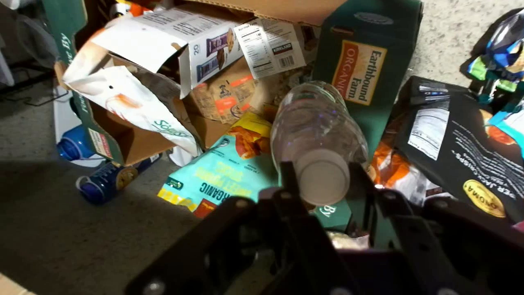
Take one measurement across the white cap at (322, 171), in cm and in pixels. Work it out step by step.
Physical size ≈ 3.1 cm
Opposite edges: (317, 148), (329, 204)
Size in the image = sqrt((329 - 317)^2 + (204 - 148)^2) = 57 px
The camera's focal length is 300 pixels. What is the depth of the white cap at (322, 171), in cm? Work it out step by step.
Distance from the camera = focal length * physical size / size in the image = 300 * 3.1 / 57 = 16.3 cm
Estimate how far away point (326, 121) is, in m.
0.20
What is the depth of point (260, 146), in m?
0.70
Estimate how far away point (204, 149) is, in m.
0.79
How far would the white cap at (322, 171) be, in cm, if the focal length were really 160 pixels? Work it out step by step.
Distance from the camera = focal length * physical size / size in the image = 160 * 3.1 / 57 = 8.7 cm
